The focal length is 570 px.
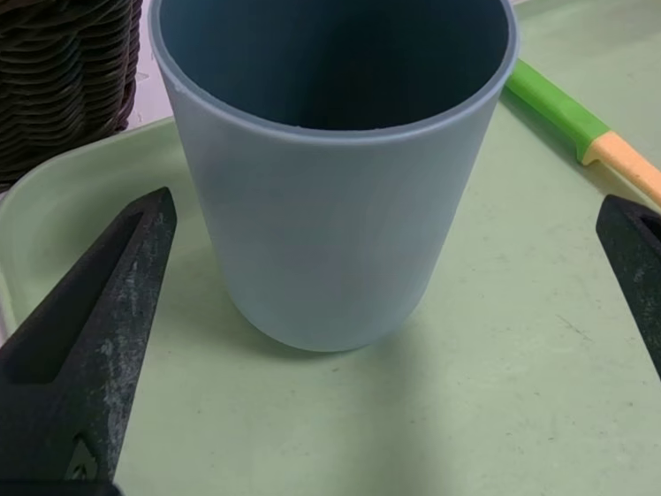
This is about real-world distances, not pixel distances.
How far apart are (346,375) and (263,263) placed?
0.061 m

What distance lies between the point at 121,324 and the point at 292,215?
0.121 feet

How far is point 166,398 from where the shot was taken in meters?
0.173

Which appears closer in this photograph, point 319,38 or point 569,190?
point 319,38

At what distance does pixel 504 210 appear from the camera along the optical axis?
21.5cm

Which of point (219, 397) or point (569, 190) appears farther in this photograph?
point (569, 190)

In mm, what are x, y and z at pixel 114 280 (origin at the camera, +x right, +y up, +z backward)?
(-35, -5, -92)

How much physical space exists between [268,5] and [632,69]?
0.204 meters

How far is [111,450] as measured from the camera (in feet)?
0.288

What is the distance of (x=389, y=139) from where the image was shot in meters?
0.090

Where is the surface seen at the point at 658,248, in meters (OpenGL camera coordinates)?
(0.058, 0.000, -0.099)

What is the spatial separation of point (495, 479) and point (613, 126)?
0.528 ft

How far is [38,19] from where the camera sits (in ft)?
0.471

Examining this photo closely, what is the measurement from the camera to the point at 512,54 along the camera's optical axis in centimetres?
10.2

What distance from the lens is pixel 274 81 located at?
6.04 inches

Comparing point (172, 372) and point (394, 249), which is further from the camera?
point (172, 372)

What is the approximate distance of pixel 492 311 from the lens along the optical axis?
19.1 centimetres

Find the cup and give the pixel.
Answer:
(329, 125)
